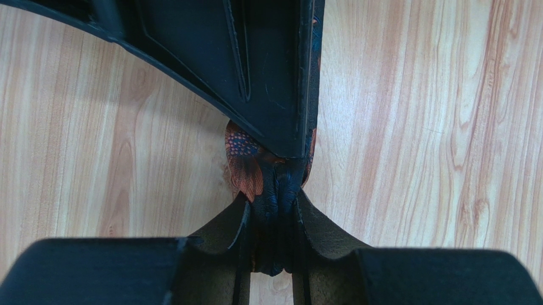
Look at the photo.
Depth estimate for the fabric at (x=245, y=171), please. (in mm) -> 117 mm
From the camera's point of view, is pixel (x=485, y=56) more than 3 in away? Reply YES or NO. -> YES
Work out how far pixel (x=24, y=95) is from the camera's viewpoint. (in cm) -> 15.4 cm
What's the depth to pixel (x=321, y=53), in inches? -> 6.1 in
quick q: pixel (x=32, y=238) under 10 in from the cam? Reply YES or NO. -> YES
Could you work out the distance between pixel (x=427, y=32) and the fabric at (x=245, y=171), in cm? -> 13.4 cm
